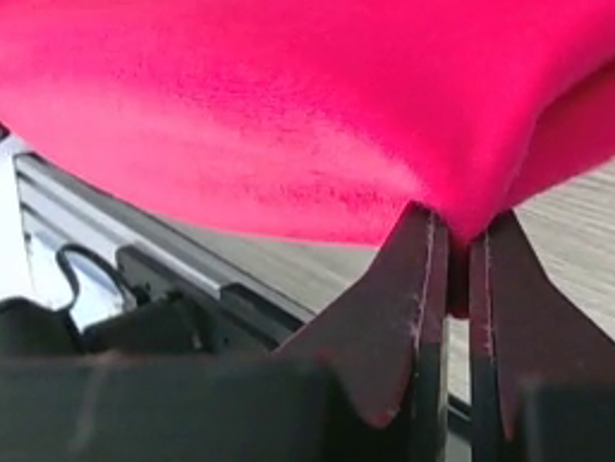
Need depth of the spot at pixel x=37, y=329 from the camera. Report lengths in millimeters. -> 567 mm
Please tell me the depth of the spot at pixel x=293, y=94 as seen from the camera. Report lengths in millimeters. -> 166 mm
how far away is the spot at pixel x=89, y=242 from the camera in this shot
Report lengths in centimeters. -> 77.6 cm
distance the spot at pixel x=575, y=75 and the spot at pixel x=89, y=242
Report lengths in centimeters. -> 64.8 cm
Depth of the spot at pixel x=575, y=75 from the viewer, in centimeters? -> 16.5 cm
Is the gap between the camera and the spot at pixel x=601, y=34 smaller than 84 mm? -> no
